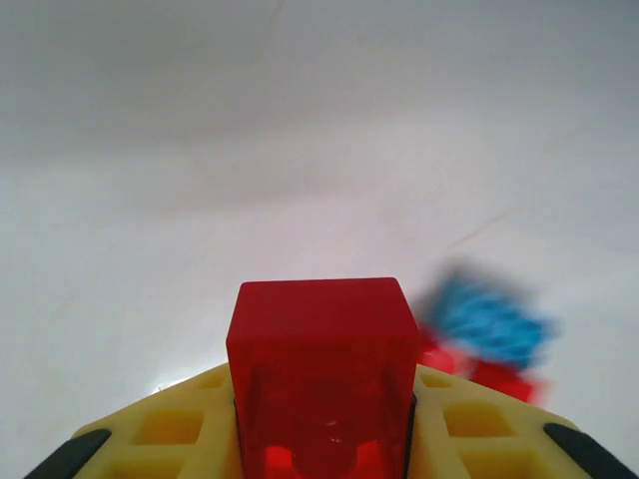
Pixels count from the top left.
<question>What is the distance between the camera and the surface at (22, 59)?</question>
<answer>158 mm</answer>
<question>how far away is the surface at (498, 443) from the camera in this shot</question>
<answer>58 mm</answer>
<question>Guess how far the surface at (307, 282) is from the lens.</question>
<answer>78 mm</answer>
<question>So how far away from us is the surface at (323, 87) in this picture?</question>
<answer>186 mm</answer>
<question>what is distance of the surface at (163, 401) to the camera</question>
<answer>71 mm</answer>
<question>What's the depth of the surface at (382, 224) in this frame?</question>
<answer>205 mm</answer>
